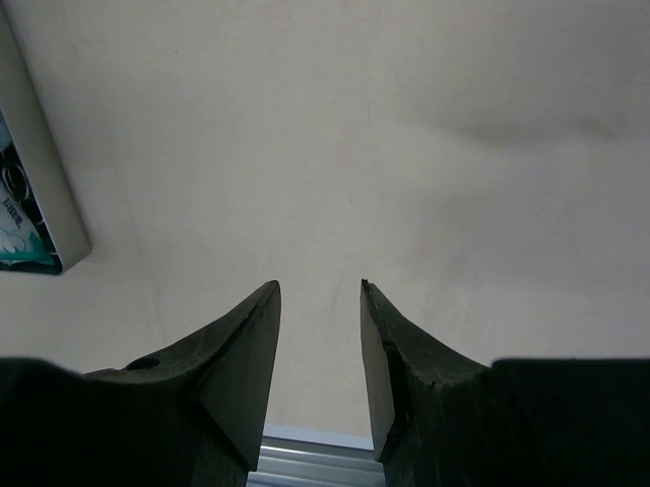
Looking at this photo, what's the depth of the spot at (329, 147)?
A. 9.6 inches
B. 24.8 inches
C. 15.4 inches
A.

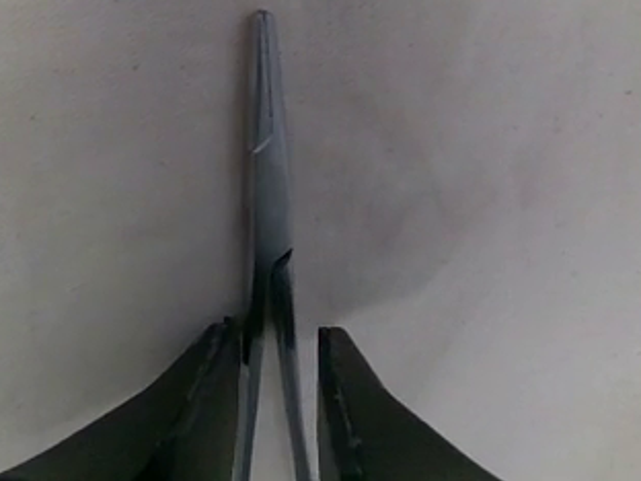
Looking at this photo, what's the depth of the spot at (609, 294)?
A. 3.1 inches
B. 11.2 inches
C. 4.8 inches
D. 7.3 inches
D.

